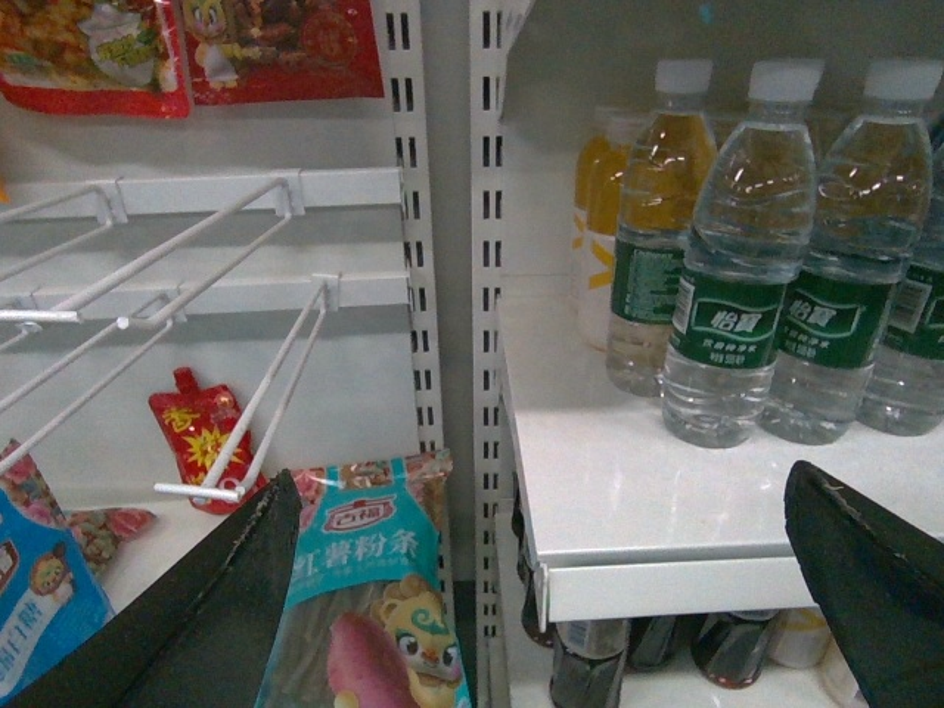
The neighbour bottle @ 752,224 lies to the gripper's right.
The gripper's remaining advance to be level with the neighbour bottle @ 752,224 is 238 millimeters.
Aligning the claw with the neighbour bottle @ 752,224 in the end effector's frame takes 136 millimeters to the right and 24 millimeters down.
